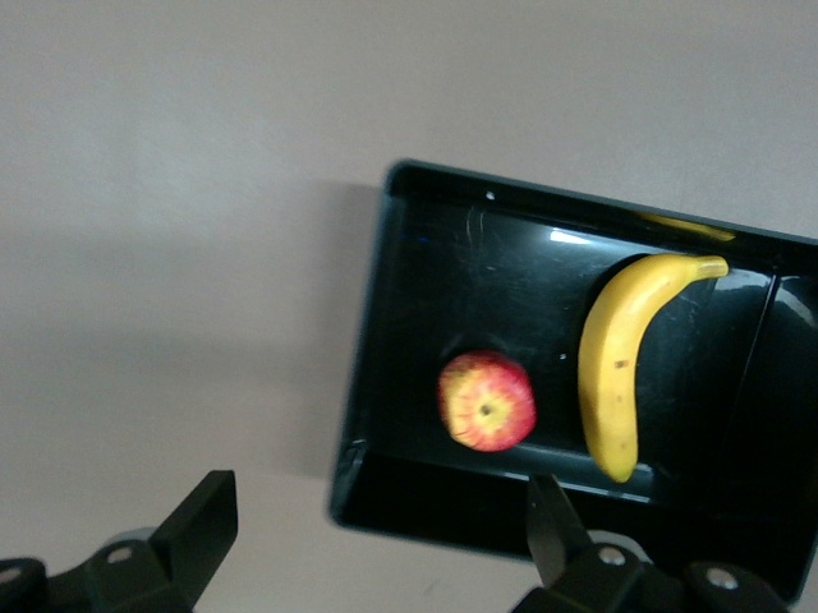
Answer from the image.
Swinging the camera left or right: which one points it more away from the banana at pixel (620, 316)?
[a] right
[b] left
b

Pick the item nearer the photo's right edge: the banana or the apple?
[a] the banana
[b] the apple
a

